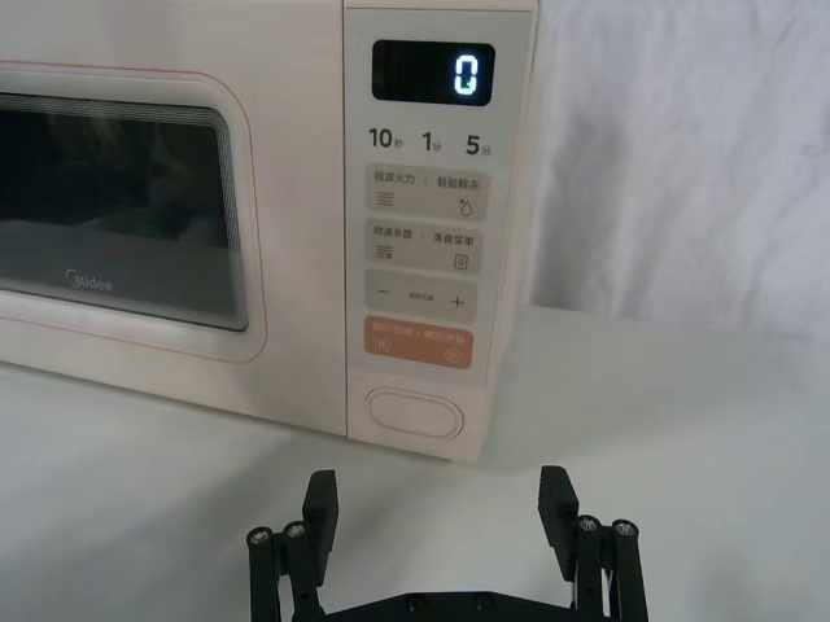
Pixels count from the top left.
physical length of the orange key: 58 millimeters
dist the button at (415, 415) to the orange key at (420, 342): 47 millimeters
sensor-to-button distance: 291 millimeters
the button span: 57 millimeters
